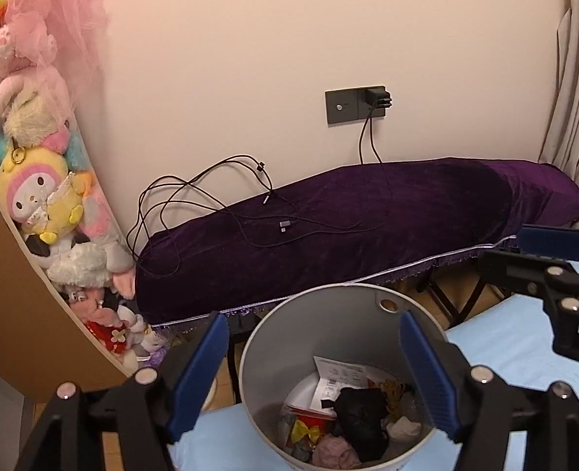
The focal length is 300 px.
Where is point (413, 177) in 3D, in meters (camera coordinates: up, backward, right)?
(0.152, -0.731, 0.323)

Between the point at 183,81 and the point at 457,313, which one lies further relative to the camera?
the point at 457,313

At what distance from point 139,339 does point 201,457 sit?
41.9cm

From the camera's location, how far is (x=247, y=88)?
0.649 m

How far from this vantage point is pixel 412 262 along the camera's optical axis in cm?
67.3

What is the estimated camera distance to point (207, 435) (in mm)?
468

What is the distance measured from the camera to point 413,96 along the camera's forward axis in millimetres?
739

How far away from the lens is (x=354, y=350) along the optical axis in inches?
17.98

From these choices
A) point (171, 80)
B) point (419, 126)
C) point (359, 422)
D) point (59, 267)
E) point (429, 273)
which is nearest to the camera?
point (359, 422)

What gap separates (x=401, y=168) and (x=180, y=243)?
2.020 ft

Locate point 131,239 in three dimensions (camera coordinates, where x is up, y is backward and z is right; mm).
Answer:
(-8, -726, -424)

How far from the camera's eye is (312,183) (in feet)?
2.550

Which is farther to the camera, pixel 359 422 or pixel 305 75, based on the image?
pixel 305 75

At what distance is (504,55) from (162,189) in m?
1.163

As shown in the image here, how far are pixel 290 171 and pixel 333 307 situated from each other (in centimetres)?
50.0

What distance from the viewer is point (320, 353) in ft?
1.494

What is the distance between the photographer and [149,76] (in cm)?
57.1
